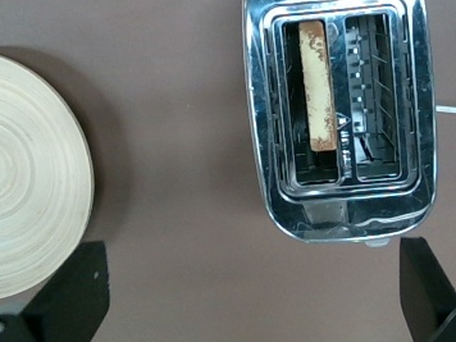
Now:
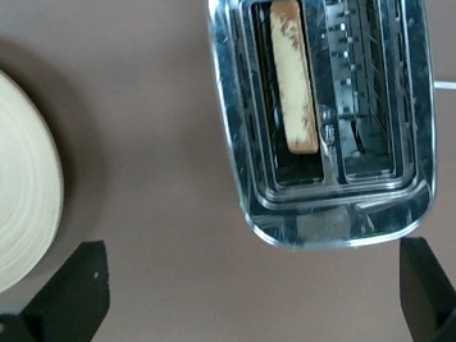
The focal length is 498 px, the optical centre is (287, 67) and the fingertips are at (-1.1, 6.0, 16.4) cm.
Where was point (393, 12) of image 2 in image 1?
[402, 35]
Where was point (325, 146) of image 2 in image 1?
[340, 150]
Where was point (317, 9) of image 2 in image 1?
[337, 30]
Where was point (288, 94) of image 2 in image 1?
[313, 98]
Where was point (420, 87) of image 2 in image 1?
[424, 100]
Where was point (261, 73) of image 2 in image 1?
[288, 85]
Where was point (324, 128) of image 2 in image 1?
[340, 134]
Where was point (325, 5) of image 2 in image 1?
[344, 28]
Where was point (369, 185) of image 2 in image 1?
[378, 185]
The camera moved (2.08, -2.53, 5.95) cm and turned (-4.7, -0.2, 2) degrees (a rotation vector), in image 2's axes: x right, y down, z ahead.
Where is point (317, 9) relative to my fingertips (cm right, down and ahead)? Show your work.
Same point in image 1: (337, 30)
Lens distortion: small
Without the rotation = (337, 30) rotated by (4.7, 0.2, -2) degrees = (337, -13)
Shift in y = -13 - 9 = -22 px
Pixels from centre = -13 - 67 = -80 px
Depth = (focal length * move down - pixels from centre * move ahead) / shift = (498 * (-2.53) - (-80) * 5.95) / (-22) = (-1259.94 - (-476)) / (-22) = -783.94 / (-22) = 35.6 cm
Right of the camera = (x - centre x) * depth / focal length = (317 - 287) * 35.6 / 498 = 2.1 cm
Down from the camera = (y - centre y) * depth / focal length = (9 - 67) * 35.6 / 498 = -4.1 cm
From the fingertips = (right, down, depth) - fingertips = (2.1, -4.1, 35.6) - (-1.1, 6.0, 16.4) = (3.2, -10.1, 19.2) cm
Is that point where the fingertips would close? no
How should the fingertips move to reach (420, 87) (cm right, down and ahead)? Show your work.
Same point in image 1: (424, 100)
Lens distortion: small
Without the rotation = (424, 100) rotated by (4.7, 0.2, -2) degrees = (426, 54)
Shift in y = 54 - 87 = -33 px
Pixels from centre = 54 - 67 = -13 px
Depth = (focal length * move down - pixels from centre * move ahead) / shift = (498 * (-2.53) - (-13) * 5.95) / (-33) = (-1259.94 - (-77.35)) / (-33) = -1182.59 / (-33) = 35.8 cm
Right of the camera = (x - centre x) * depth / focal length = (420 - 287) * 35.8 / 498 = 9.6 cm
Down from the camera = (y - centre y) * depth / focal length = (87 - 67) * 35.8 / 498 = 1.4 cm
From the fingertips = (right, down, depth) - fingertips = (9.6, 1.4, 35.8) - (-1.1, 6.0, 16.4) = (10.7, -4.6, 19.4) cm
Is that point where the fingertips would close? no
